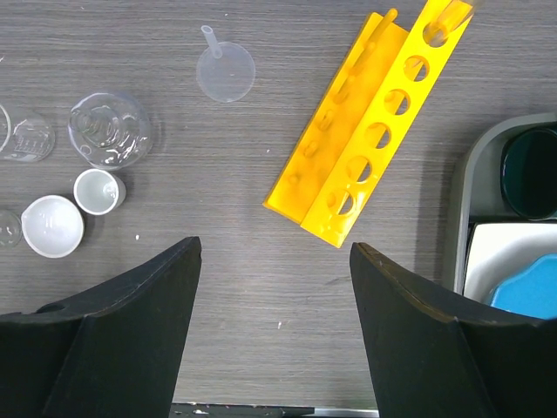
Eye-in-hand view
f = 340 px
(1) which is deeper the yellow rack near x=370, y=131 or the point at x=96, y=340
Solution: yellow rack near x=370, y=131
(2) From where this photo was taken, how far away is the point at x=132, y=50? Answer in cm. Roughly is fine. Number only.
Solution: 37
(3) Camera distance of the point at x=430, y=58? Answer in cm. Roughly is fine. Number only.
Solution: 28
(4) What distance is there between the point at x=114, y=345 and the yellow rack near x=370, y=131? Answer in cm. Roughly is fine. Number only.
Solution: 26
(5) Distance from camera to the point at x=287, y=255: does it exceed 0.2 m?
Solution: Yes
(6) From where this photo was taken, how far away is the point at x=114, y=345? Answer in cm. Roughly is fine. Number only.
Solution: 7
